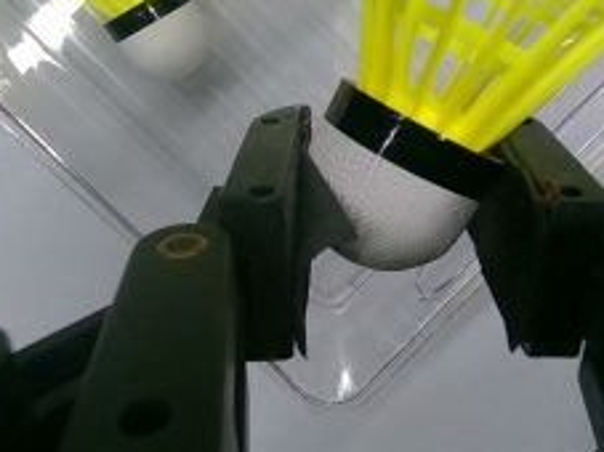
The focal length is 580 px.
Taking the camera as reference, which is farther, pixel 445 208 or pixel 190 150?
pixel 190 150

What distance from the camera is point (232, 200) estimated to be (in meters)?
0.082

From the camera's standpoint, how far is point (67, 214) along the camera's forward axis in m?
0.205

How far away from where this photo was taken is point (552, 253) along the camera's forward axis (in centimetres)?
7.8

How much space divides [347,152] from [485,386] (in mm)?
151

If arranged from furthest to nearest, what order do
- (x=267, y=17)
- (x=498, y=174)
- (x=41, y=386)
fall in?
(x=267, y=17), (x=498, y=174), (x=41, y=386)

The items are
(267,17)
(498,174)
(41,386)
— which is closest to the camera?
(41,386)

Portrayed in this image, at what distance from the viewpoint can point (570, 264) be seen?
0.079m

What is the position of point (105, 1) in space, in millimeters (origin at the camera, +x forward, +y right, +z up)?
(164, -55, 63)

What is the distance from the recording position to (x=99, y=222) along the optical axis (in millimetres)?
206

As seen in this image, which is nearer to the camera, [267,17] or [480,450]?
[267,17]

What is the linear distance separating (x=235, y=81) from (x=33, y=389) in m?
0.144

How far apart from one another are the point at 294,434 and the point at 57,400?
161 millimetres

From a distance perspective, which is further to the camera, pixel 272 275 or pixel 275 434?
pixel 275 434

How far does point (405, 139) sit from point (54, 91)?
5.95 inches

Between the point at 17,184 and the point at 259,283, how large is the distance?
0.152 m

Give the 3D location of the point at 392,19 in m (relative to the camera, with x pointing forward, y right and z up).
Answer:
(0.087, 0.014, 0.032)

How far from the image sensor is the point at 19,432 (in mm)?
65

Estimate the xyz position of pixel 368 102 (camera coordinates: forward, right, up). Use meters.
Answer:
(0.091, 0.011, 0.020)

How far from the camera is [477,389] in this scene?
213mm

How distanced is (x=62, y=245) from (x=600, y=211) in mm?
179

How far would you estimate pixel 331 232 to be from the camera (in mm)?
98

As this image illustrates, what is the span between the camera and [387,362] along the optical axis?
0.213m
